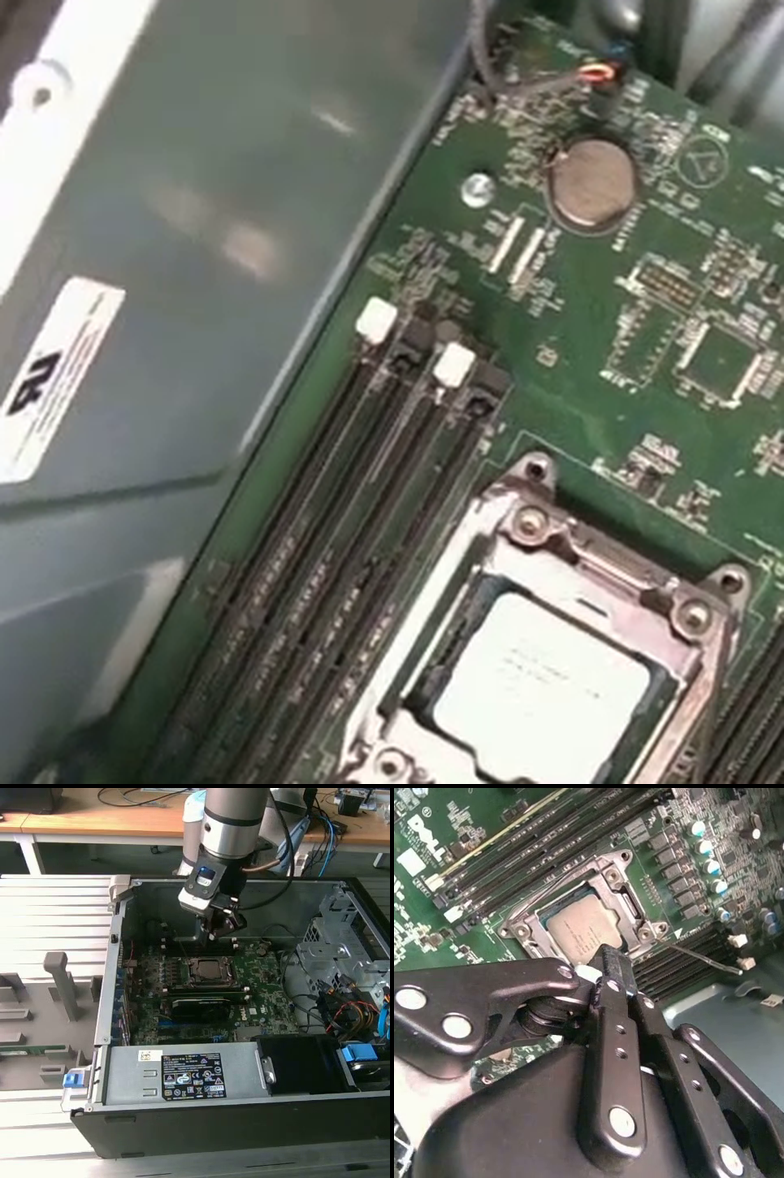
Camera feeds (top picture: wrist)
More than 7 cm wide: is that true of the cpu at <541, 685>?
Answer:
nope
Depth of the cpu at <541, 685> from the viewer?
Answer:
22.5 cm from the camera.
